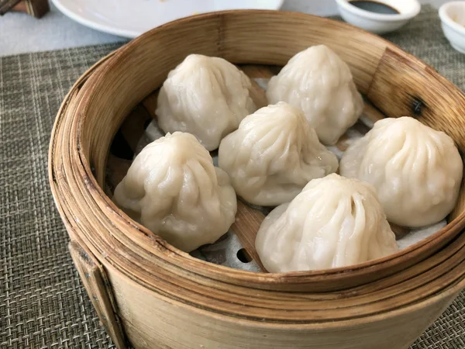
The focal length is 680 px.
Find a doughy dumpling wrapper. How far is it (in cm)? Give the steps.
Location: (326, 228)
Edge pixels: (255, 245), (384, 214)
Size in pixels = √((384 - 255)² + (245 - 214)²) = 133 px
Actual size ≈ 4.8 cm
Distance = focal length × actual size / size in pixels = 680 × 4.8 / 133 = 24.5 cm
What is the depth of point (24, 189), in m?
0.32
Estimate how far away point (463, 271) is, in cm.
22.3
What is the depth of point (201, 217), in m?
0.26
